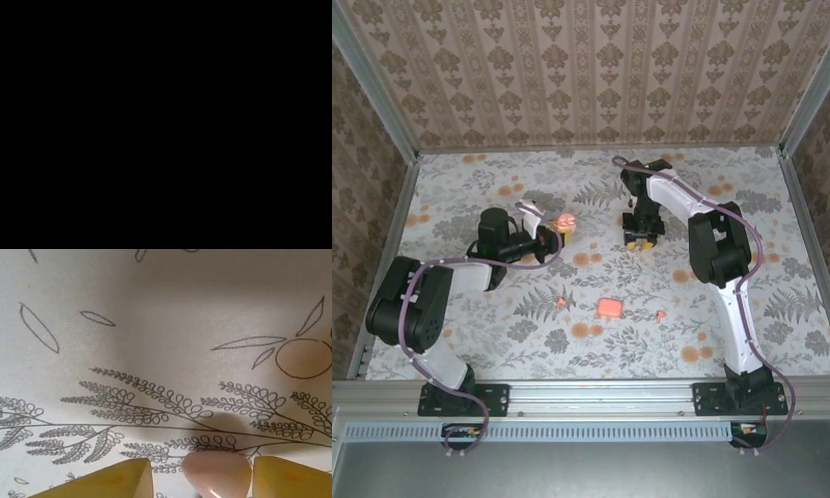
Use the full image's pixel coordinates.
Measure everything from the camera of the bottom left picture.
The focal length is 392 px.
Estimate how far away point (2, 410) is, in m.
0.099
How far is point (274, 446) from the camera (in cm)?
9.6
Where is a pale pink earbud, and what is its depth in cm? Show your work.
Position in the image: (215, 479)
Endpoints: (194, 488), (249, 488)
Apparent size = 249 - 194 = 55 px
Actual size: about 1.3 cm
Distance = focal length * actual size / apparent size = 392 * 1.3 / 55 = 9.3 cm
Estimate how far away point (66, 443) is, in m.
0.103
